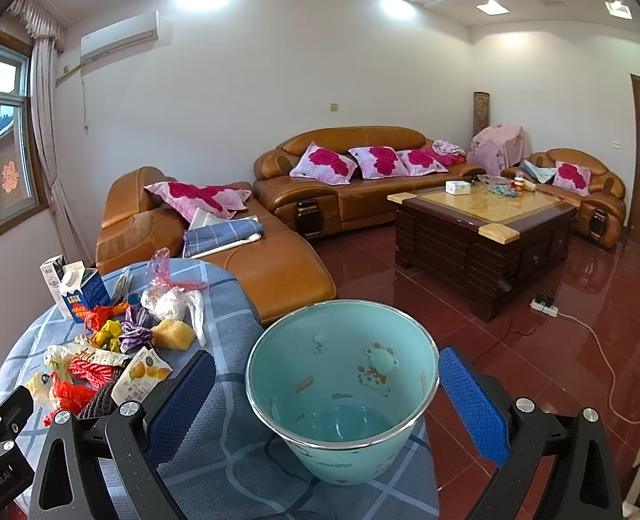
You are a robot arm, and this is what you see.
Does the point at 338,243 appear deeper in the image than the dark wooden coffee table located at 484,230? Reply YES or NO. YES
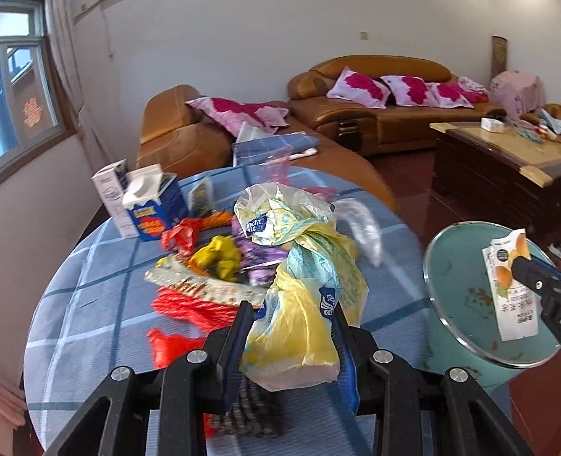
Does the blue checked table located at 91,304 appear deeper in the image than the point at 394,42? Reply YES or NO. NO
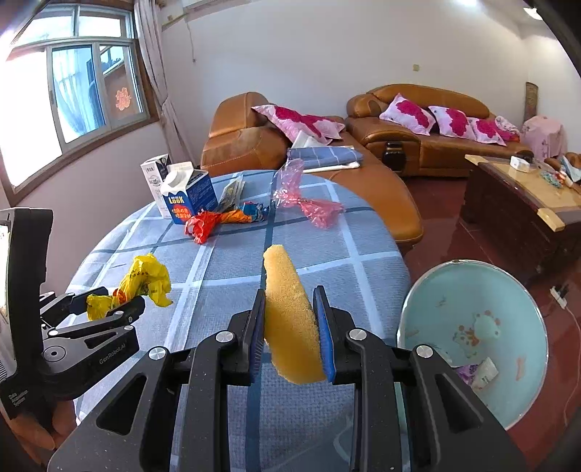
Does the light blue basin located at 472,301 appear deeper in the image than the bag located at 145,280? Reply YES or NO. YES
